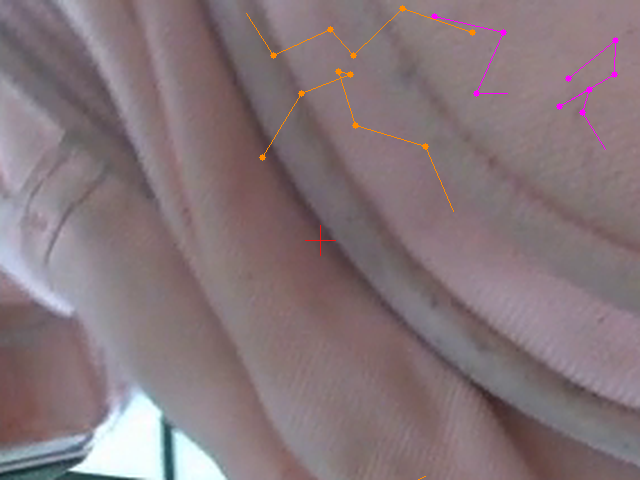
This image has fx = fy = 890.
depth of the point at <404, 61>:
9.1 centimetres
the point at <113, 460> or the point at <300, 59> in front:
the point at <300, 59>
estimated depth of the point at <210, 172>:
10.4 centimetres
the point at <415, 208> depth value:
9.4 centimetres
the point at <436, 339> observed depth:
9.4 centimetres
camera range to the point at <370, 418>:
9.6 centimetres
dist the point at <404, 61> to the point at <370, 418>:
3.8 centimetres
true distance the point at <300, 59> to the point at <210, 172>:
1.7 centimetres
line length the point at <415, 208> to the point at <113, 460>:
11.6 centimetres
